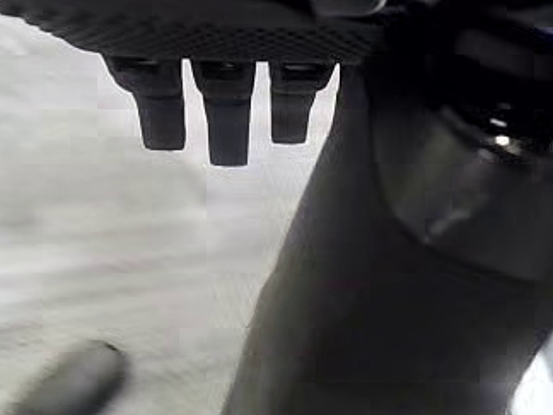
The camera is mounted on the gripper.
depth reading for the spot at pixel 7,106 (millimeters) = 591
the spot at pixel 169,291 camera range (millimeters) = 591
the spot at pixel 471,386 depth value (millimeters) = 83
